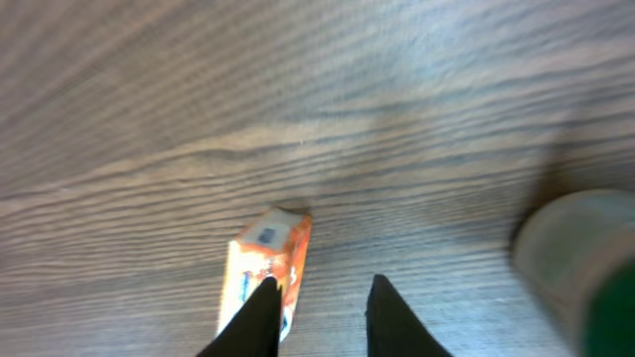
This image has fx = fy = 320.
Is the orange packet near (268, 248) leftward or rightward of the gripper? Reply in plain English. In this image, the orange packet near (268, 248) sits on the gripper's left.
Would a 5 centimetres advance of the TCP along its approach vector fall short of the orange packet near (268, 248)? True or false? False.
